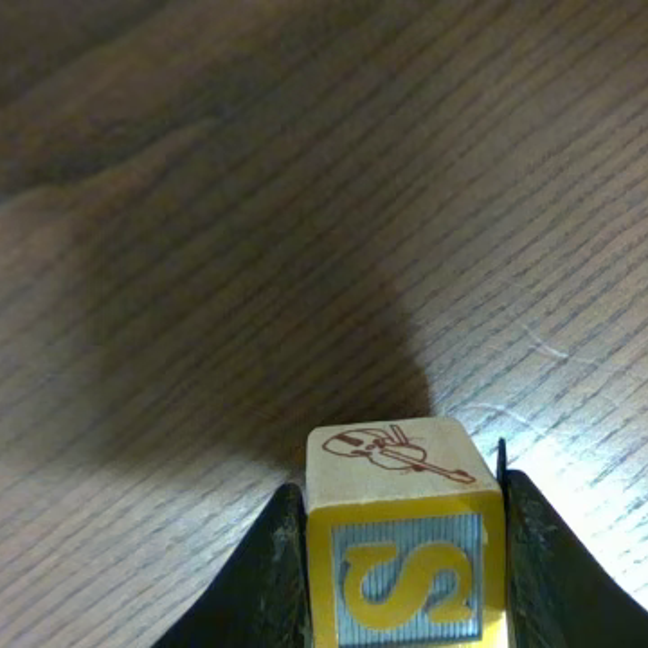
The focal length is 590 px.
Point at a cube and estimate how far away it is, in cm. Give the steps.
Position in the image: (405, 501)
Edges: (306, 534), (504, 531)
Apparent span = sqrt((504 - 306)**2 + (534 - 531)**2) = 198 px
Actual span ~ 2.9 cm
Depth = focal length * actual span / apparent span = 590 * 2.9 / 198 = 8.6 cm
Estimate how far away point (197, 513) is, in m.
0.125
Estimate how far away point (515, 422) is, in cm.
12.8
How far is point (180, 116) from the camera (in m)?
0.117
